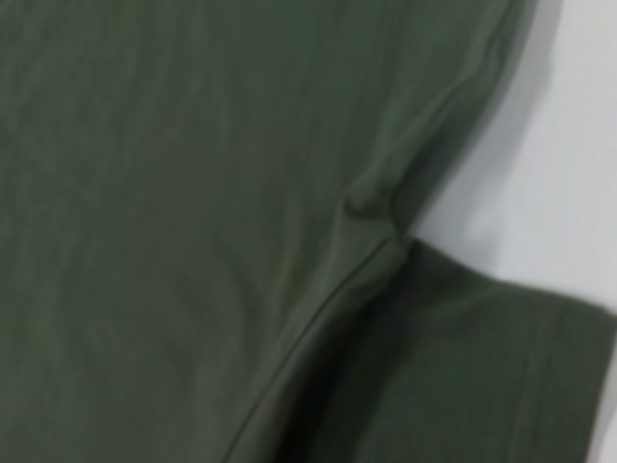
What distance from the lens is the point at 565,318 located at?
227 mm

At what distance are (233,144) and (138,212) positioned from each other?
4.6 cm

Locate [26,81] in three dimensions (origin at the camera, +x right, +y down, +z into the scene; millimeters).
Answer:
(-128, -68, 352)

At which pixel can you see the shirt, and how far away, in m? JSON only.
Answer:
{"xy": [113, 164], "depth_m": 0.314}

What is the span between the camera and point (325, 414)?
9.60 inches

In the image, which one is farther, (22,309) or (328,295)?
(22,309)

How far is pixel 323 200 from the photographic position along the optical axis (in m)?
0.27

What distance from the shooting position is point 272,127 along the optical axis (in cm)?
28.9

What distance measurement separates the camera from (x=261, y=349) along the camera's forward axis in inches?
10.17

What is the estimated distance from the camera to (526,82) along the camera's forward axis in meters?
0.26

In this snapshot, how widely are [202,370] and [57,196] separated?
10.7 centimetres

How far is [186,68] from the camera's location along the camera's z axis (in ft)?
1.04

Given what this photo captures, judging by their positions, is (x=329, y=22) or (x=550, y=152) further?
(x=329, y=22)

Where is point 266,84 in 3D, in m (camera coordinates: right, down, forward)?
(-0.016, -0.056, 0.297)

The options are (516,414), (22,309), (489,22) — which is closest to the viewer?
(516,414)

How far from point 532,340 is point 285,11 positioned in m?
0.16

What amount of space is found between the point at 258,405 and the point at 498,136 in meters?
0.12

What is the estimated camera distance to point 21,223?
323 millimetres
